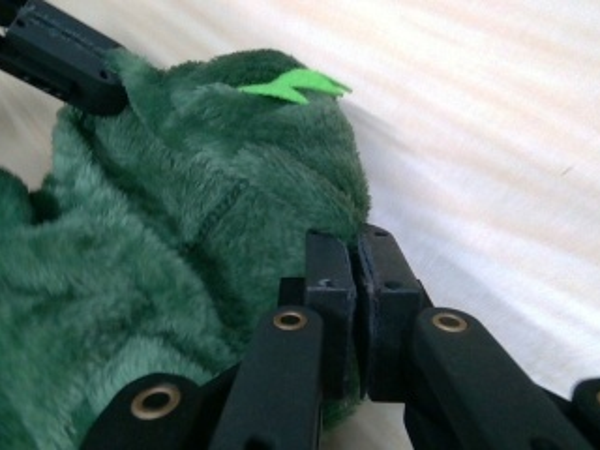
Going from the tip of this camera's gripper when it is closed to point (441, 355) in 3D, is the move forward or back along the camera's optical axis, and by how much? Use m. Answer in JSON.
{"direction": "back", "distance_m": 0.051}

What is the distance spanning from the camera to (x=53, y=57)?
13.7 cm

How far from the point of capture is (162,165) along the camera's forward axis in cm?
13.5

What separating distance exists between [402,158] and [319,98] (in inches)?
2.15

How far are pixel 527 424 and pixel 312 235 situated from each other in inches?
2.35

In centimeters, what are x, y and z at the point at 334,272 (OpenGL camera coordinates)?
(0.7, -0.9, -8.1)

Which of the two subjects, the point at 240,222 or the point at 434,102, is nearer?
the point at 240,222

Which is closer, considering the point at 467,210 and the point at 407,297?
the point at 407,297

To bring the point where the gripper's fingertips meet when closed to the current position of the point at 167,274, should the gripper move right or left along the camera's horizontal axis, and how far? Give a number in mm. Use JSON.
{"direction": "left", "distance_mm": 49}

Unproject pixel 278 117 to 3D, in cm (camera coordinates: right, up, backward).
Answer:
(-0.6, 3.0, -11.2)

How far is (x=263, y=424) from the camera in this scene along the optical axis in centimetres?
4.9

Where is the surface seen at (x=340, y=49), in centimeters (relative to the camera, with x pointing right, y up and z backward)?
(1.9, 8.3, -19.3)

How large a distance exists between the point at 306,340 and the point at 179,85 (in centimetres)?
10.0

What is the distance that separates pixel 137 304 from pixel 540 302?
12.4 centimetres

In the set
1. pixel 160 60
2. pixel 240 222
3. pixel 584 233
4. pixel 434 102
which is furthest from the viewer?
pixel 160 60

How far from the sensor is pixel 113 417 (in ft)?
0.175

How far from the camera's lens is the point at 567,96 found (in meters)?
0.160

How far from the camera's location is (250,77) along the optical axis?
0.132m

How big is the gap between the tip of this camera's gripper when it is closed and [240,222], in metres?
0.028

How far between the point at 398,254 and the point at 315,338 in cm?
3.2

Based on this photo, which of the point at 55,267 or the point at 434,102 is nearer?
the point at 55,267

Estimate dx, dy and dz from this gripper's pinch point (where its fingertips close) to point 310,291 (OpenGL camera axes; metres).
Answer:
(-0.008, -0.006, 0.037)

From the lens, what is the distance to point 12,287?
10.8 cm

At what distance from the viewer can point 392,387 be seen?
77 mm

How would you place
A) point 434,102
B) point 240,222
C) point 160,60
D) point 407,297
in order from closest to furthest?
point 407,297, point 240,222, point 434,102, point 160,60

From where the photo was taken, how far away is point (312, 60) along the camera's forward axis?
0.632ft

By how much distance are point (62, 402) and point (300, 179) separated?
7.7 cm
